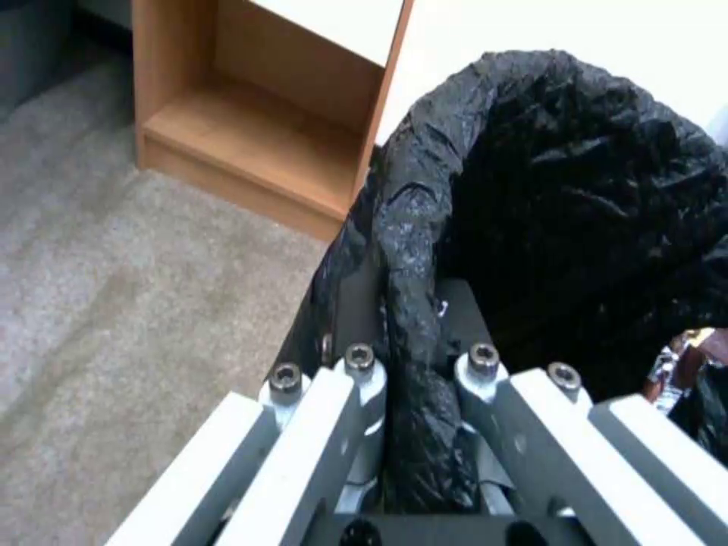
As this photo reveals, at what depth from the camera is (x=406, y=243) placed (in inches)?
3.73

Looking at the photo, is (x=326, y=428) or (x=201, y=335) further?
(x=201, y=335)

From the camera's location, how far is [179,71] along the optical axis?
709mm

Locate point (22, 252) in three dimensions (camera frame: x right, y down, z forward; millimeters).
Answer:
(-457, -20, 491)

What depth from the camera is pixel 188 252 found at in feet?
1.929

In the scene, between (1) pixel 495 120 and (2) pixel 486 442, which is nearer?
(2) pixel 486 442

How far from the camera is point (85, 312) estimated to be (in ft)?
1.543

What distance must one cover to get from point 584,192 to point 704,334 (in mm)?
73

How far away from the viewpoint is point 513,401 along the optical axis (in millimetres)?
70

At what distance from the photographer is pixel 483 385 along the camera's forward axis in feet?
0.254

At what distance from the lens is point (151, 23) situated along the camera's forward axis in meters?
0.581

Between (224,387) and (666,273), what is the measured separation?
1.487ft

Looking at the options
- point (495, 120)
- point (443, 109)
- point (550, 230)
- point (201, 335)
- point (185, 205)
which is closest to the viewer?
point (443, 109)

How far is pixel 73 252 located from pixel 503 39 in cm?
86.9

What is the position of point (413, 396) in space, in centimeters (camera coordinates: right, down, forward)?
(1.0, 1.9, 7.7)

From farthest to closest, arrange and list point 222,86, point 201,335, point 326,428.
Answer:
point 222,86
point 201,335
point 326,428

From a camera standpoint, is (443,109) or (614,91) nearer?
(443,109)

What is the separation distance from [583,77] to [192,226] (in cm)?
60.5

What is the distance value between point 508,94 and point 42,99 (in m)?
0.870

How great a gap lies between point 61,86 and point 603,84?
93.1 cm

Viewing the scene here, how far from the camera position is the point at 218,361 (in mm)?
495

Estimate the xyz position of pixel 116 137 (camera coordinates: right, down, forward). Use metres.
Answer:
(-0.468, -0.191, 0.693)

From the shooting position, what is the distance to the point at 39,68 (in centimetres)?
69.3
